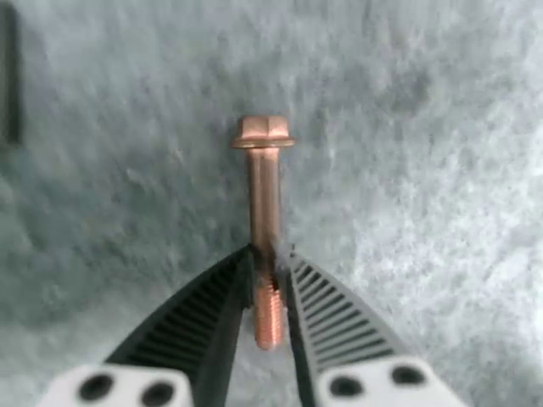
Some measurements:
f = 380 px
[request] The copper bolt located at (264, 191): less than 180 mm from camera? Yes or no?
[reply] yes
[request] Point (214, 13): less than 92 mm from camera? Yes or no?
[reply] no
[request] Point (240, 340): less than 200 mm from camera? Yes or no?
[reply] yes
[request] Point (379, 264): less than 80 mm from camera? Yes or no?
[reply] no
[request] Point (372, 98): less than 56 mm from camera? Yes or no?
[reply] no
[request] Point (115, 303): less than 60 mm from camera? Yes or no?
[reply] no
